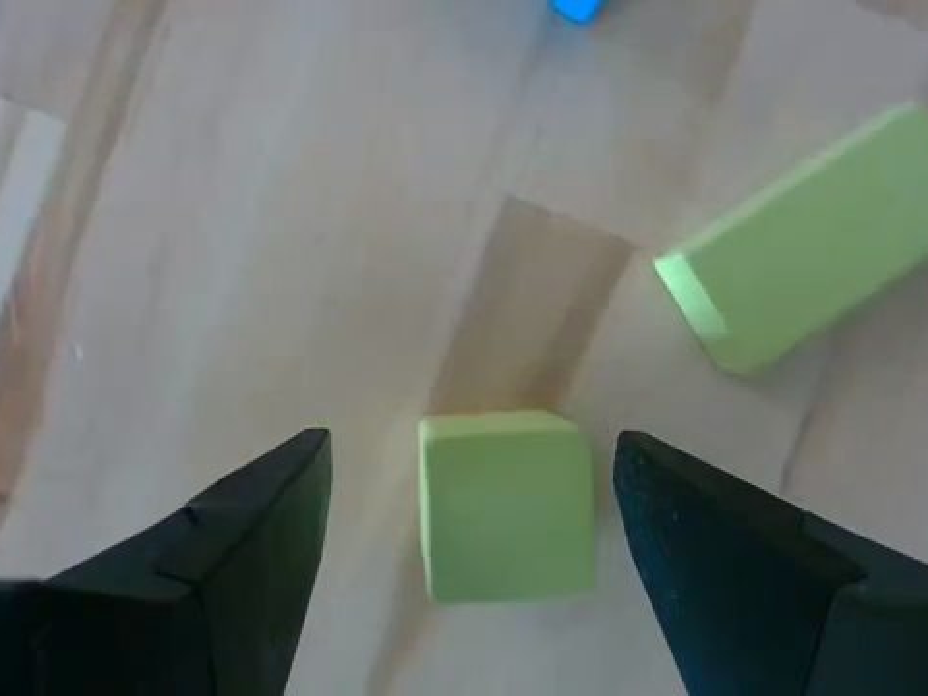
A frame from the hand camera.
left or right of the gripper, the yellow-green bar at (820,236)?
Pretty sure it's right.

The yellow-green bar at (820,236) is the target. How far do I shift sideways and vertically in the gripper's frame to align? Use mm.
You'd move 69 mm to the right and 35 mm up.

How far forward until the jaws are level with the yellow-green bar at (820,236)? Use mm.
Looks like 30 mm.

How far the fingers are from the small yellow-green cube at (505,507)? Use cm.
Looks like 0.9 cm.

